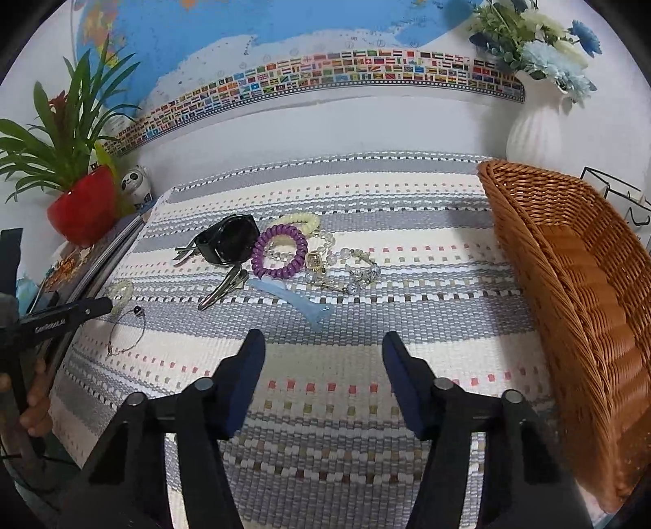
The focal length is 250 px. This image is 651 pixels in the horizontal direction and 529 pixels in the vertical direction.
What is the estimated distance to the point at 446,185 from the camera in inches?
11.25

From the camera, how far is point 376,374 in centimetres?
14.2

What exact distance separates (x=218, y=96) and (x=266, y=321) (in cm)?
37.4

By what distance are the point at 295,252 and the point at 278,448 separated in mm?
171

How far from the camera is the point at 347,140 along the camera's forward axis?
357 millimetres

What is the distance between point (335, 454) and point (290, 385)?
0.052 meters

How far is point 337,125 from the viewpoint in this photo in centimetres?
34.1

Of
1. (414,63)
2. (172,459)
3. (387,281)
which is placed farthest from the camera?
(414,63)

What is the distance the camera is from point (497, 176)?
0.593 feet

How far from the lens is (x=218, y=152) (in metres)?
0.388

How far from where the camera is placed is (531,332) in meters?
0.134

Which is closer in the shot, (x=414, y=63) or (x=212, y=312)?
(x=212, y=312)

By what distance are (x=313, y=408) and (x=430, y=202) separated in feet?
0.798

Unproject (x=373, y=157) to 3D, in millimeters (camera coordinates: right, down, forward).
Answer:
(73, -169, 342)

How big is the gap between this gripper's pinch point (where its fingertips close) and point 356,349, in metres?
0.037

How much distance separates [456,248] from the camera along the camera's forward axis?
0.679 feet

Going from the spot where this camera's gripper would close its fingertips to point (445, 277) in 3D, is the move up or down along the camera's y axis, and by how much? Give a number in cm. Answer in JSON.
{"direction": "up", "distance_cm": 3.1}

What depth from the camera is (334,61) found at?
0.873 feet

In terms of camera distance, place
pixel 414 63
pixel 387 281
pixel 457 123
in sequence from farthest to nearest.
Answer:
pixel 457 123 → pixel 414 63 → pixel 387 281

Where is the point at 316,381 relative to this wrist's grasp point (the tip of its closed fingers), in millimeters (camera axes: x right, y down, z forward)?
(-6, 33, 16)

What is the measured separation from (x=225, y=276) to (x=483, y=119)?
429 millimetres

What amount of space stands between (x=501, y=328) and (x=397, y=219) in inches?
5.99

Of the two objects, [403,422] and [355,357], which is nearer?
[403,422]

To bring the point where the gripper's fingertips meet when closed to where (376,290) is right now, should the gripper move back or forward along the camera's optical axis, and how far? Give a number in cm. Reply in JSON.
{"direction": "forward", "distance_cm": 6.0}

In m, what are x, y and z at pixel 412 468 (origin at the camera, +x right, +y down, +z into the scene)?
(0.047, 0.106, 0.097)

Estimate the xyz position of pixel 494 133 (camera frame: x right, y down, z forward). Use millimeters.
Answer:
(278, -226, 295)

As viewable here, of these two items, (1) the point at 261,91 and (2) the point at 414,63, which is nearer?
(2) the point at 414,63
